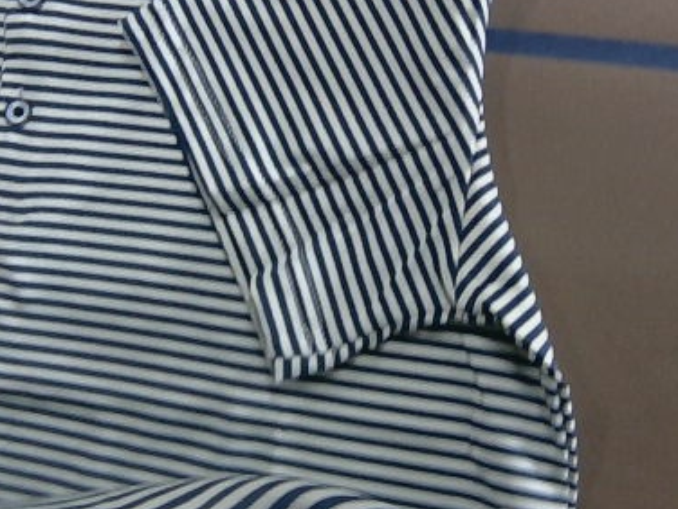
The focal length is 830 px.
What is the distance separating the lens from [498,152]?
1.026ft

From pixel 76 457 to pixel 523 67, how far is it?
22.7 centimetres

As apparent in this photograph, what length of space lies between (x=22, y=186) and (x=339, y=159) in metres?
0.134

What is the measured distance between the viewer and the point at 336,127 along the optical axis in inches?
12.56

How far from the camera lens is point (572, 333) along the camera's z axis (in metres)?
0.300

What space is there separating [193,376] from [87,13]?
0.159 metres

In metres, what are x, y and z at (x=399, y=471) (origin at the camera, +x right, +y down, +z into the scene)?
(0.022, 0.078, 0.303)

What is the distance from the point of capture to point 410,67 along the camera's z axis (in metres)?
0.315

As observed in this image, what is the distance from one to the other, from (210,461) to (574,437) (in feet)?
0.435

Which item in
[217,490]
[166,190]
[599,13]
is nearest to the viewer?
[217,490]

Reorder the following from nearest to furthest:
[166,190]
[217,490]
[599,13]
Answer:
[217,490] → [599,13] → [166,190]

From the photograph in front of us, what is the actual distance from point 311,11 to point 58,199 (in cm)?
12.8

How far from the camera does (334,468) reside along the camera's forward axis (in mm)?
307

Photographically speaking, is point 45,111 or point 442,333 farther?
point 45,111

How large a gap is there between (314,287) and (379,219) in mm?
35

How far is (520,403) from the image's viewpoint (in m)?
0.295

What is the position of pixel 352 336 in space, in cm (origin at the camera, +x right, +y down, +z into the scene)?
(0.5, 3.0, 30.8)

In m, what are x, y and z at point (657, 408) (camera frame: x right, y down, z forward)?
(0.111, 0.054, 0.291)

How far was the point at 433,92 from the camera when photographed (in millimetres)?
310

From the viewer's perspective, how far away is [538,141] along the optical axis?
0.310 m

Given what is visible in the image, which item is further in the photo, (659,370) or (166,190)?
(166,190)

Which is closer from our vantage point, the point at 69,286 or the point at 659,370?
the point at 659,370

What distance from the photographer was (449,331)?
302 mm
